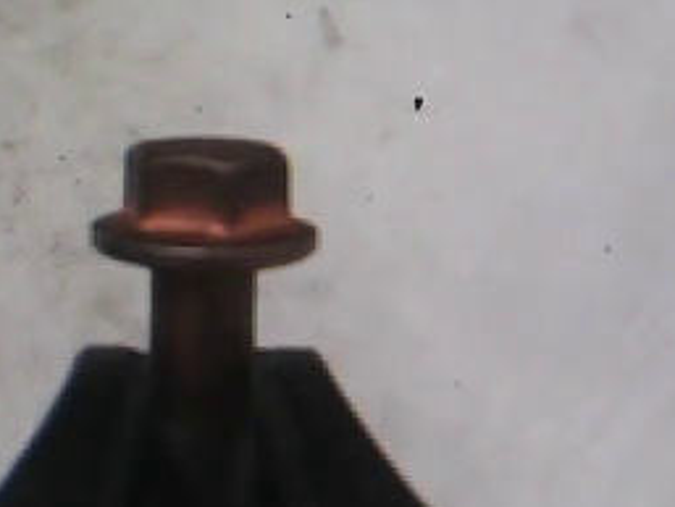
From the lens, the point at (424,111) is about 15.3 inches away.
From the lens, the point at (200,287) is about 4.2 inches away.
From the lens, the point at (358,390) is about 14.6 inches away.
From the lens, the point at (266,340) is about 14.4 inches away.
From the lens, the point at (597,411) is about 15.3 inches away.
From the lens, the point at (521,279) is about 15.3 inches away.
